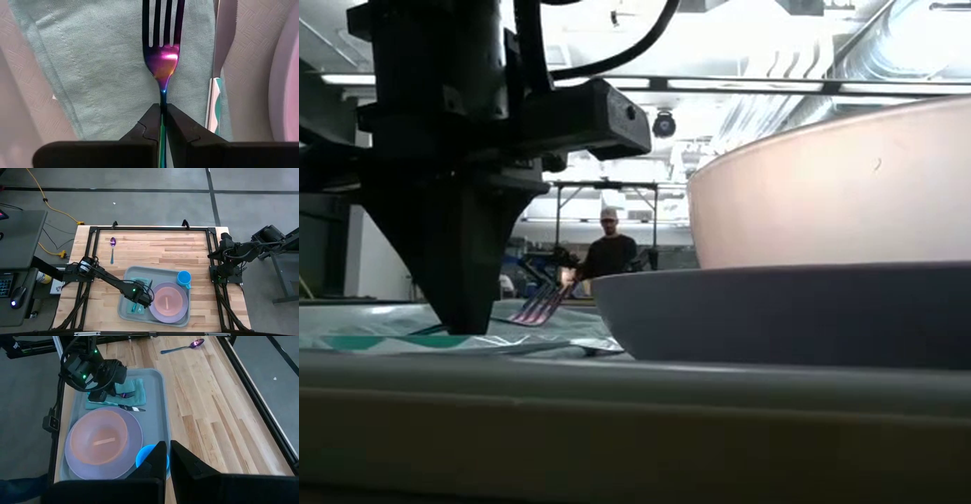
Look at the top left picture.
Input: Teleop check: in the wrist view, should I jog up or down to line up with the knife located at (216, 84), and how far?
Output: Up 16 mm
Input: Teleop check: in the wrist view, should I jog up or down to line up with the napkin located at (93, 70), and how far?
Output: Up 28 mm
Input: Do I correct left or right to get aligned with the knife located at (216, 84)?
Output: Right
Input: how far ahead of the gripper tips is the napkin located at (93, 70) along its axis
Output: 12 mm
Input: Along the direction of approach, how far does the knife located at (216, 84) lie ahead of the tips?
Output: 14 mm
